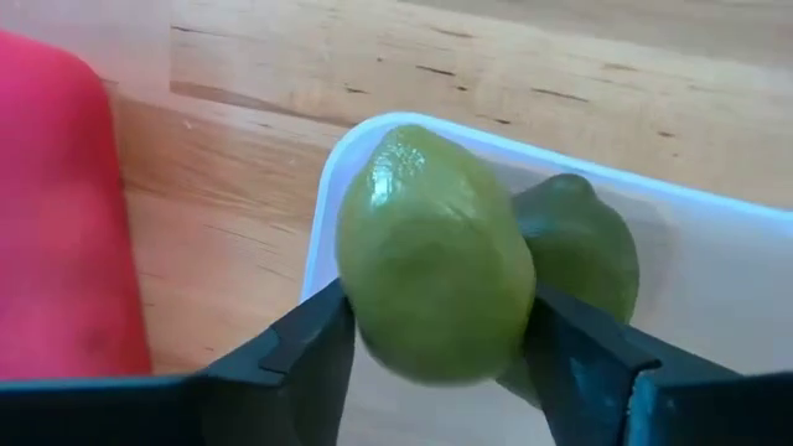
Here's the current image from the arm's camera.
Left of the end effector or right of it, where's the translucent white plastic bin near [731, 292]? My answer: right.
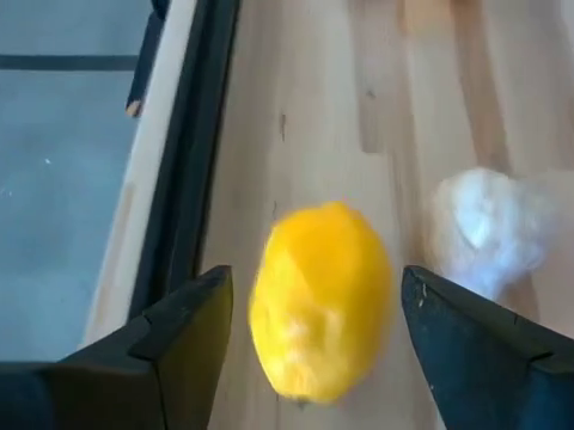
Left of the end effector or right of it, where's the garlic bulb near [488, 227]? My answer: right.
